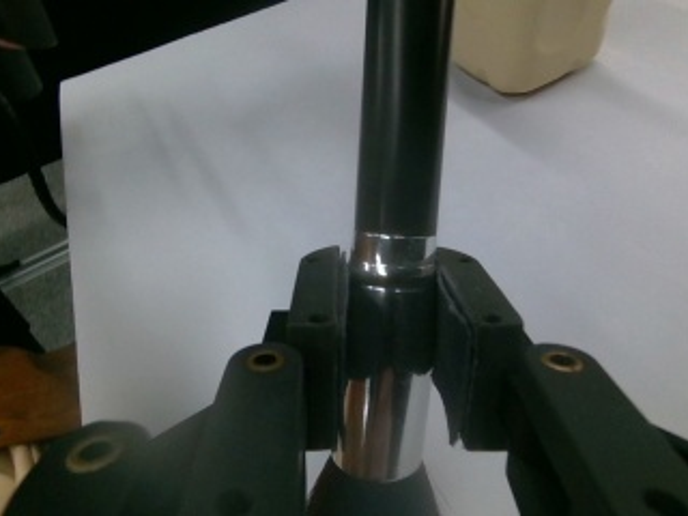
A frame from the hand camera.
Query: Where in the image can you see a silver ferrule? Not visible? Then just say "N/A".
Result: <388, 259>
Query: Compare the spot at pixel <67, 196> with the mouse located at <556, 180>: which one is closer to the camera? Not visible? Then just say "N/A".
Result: N/A
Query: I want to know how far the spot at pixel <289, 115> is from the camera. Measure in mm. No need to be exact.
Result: about 334 mm
